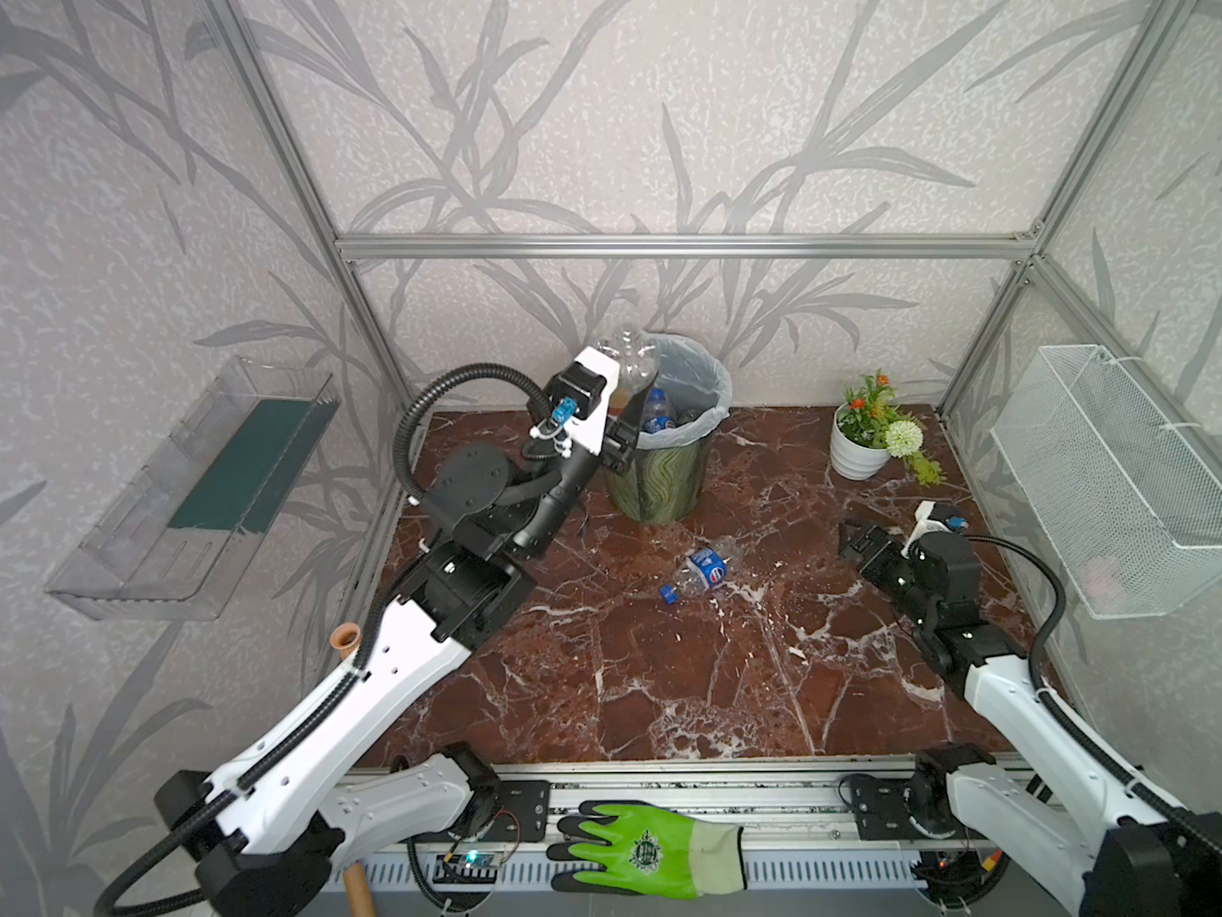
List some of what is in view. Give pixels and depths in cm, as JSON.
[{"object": "crushed Pepsi bottle blue cap", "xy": [706, 568], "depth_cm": 94.1}, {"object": "artificial green flower plant", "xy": [872, 413], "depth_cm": 100.9}, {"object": "white flower pot", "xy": [855, 460], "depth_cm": 105.3}]
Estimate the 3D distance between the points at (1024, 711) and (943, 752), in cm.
19.8
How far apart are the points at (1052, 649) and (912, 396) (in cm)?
56.5
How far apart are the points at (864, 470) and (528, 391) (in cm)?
84.2
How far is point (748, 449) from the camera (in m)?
1.171
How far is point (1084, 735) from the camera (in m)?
0.479
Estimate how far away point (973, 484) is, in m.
1.163
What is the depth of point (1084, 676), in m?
0.891
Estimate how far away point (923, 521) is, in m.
0.758
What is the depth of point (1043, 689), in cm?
52.6
